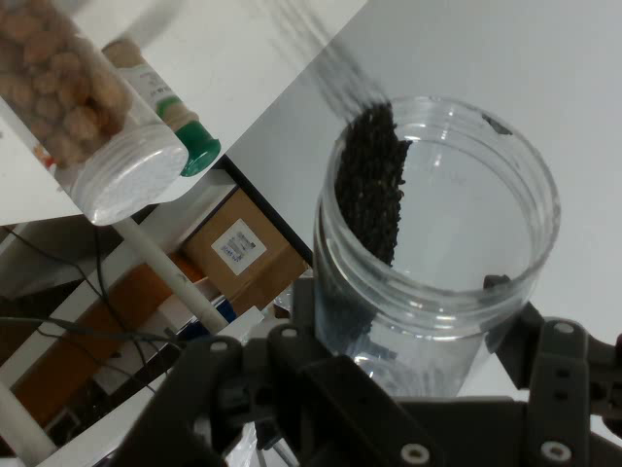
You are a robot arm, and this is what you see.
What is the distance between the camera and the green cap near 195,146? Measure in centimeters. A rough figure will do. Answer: 41
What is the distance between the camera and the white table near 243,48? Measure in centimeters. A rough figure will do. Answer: 57
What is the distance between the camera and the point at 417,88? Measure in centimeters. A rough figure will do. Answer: 94
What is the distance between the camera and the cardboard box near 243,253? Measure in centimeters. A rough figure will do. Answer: 134
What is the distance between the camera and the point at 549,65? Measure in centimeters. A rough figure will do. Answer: 85
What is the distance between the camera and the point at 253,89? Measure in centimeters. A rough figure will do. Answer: 68
